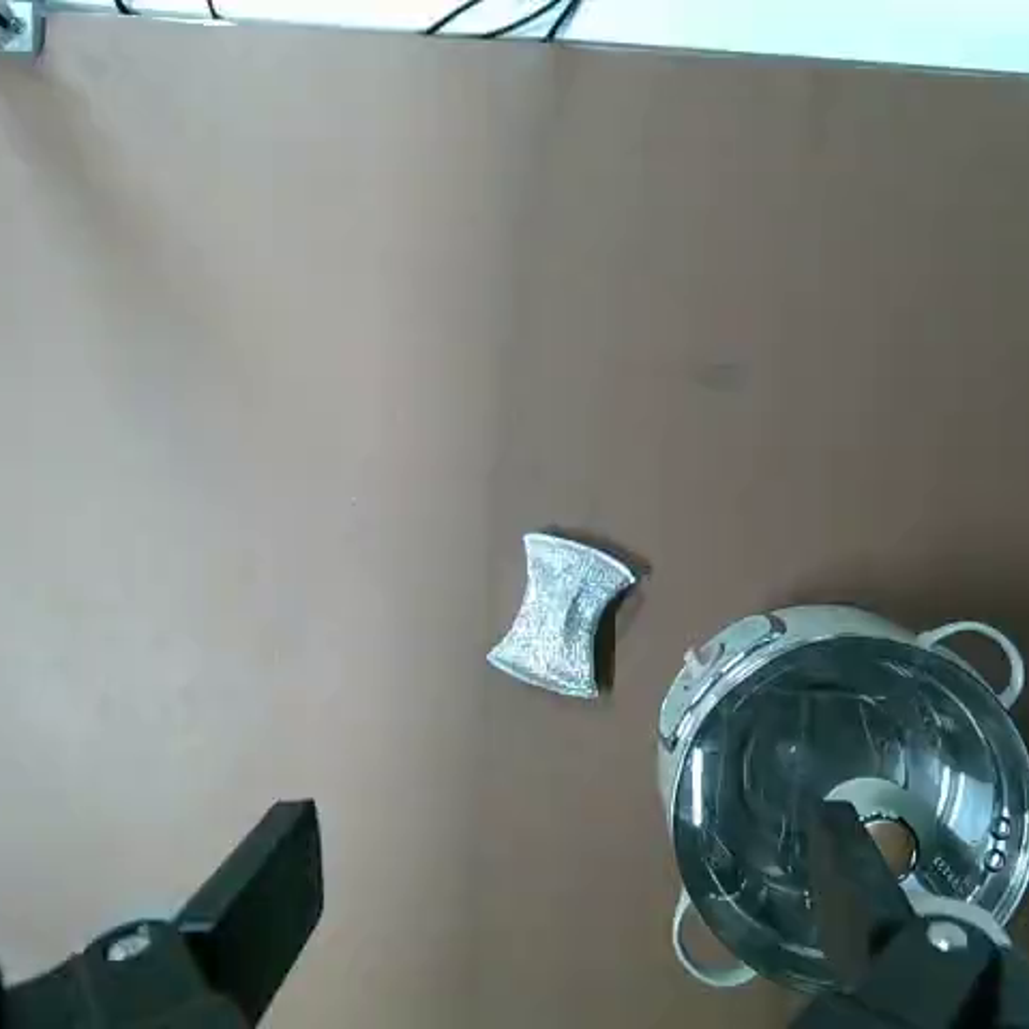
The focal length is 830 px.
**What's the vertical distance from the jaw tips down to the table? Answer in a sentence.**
The tips are 0.520 m up.

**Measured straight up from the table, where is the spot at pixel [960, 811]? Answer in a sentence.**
Its height is 0.101 m.

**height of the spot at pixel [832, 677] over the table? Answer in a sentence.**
Its height is 0.044 m.

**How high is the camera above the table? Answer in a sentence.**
The camera is at 0.675 m.

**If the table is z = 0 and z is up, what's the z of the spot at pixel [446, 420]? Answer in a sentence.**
Its height is 0.000 m.

